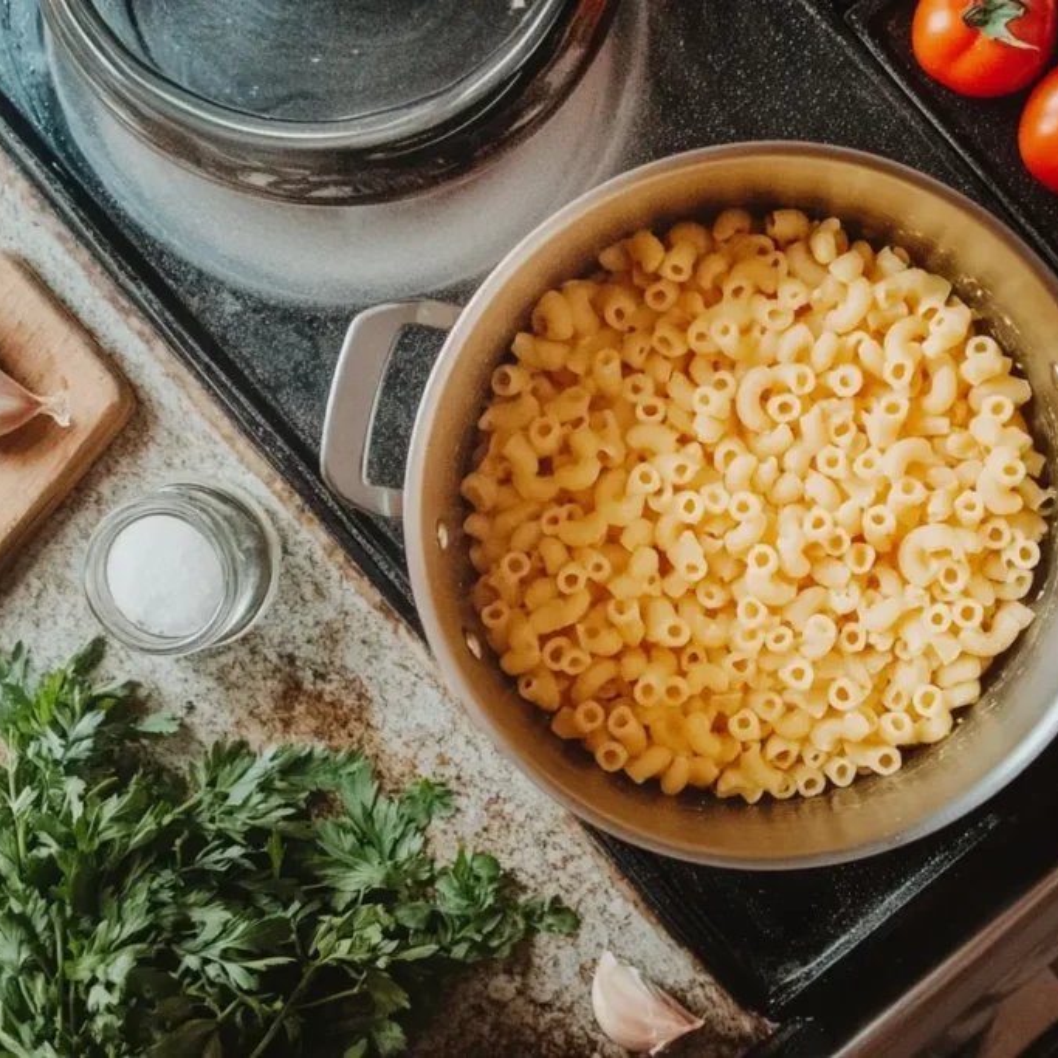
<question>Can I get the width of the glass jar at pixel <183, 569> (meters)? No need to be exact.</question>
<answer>0.06</answer>
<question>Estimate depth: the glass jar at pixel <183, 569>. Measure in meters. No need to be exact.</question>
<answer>0.67</answer>
